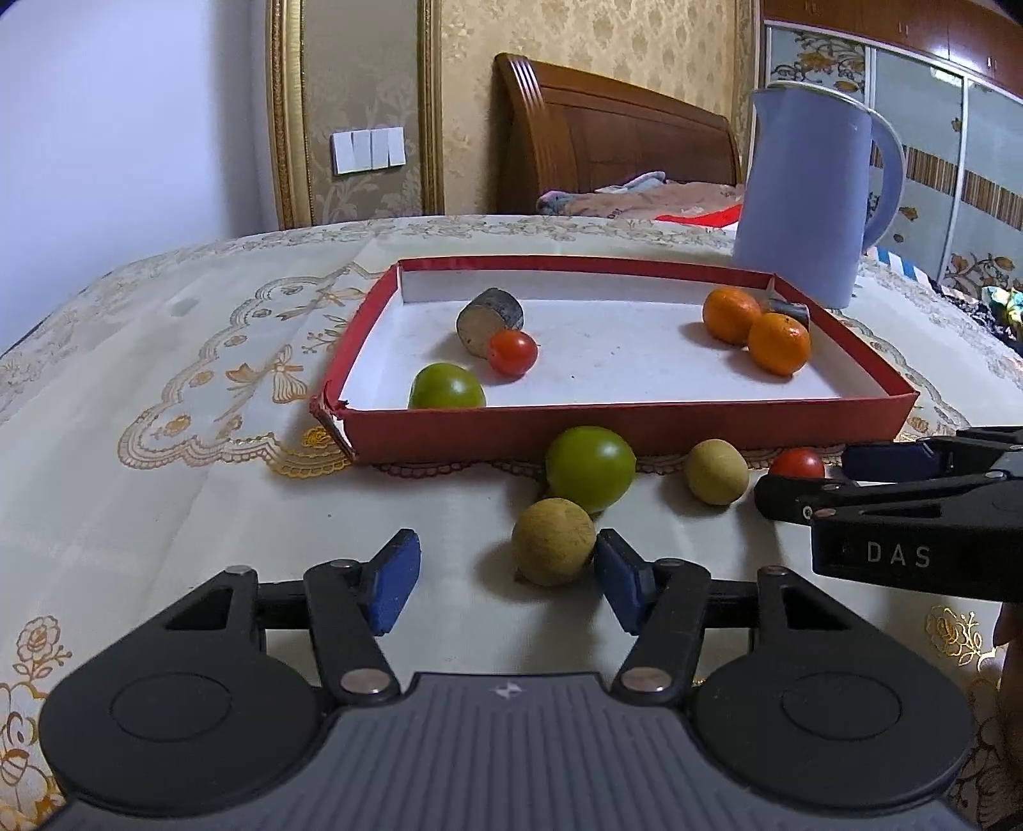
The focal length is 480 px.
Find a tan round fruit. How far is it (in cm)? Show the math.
Pixel: (555, 535)
Endpoints: (534, 583), (569, 501)
Size in the image = sqrt((569 - 534)^2 + (583 - 501)^2) = 89 px
Physical size ≈ 2.9 cm
Distance = focal length * physical size / size in the image = 480 * 2.9 / 89 = 15.6 cm
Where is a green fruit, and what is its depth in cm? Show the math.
Pixel: (591, 465)
Endpoints: (550, 446), (628, 486)
Size in the image = sqrt((628 - 550)^2 + (486 - 446)^2) = 88 px
Physical size ≈ 3.3 cm
Distance = focal length * physical size / size in the image = 480 * 3.3 / 88 = 18.0 cm
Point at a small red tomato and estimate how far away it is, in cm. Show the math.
Pixel: (513, 350)
Endpoints: (489, 353), (538, 353)
Size in the image = 538 - 489 = 49 px
Physical size ≈ 2.6 cm
Distance = focal length * physical size / size in the image = 480 * 2.6 / 49 = 25.5 cm
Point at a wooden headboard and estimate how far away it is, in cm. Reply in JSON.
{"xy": [584, 131], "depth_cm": 120.8}
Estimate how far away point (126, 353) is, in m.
0.30
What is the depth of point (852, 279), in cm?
39.8
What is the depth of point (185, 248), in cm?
57.7
